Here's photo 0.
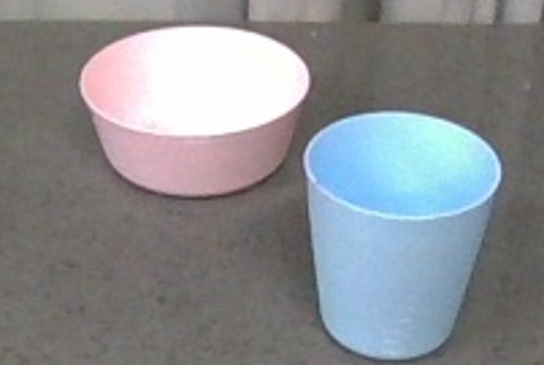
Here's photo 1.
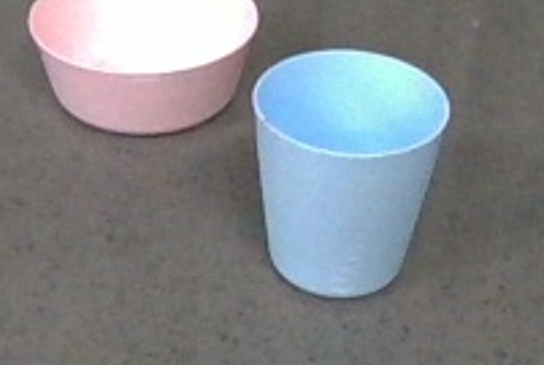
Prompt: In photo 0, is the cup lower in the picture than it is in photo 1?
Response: Yes.

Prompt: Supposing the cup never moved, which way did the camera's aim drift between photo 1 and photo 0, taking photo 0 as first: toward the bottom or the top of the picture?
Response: The bottom.

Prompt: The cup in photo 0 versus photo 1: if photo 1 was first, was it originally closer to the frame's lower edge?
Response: No.

